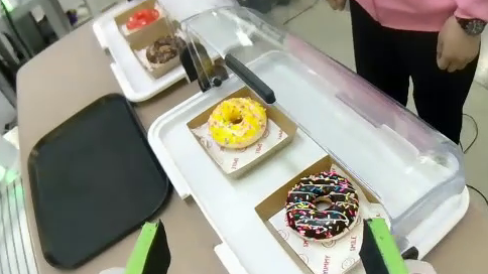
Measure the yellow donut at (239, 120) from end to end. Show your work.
Real size ≈ 9.4 cm
Opposite edges: (208, 123), (266, 123)
Size in pixels = 266 - 208 = 58 px
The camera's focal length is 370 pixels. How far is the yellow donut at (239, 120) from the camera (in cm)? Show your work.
Depth = focal length * real size / size in pixels = 370 * 9.4 / 58 = 60.0 cm
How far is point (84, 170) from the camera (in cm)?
60.5
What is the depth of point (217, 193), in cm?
52.2
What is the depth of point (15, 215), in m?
0.704
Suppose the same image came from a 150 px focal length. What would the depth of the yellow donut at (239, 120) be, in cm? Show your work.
Depth = focal length * real size / size in pixels = 150 * 9.4 / 58 = 24.3 cm
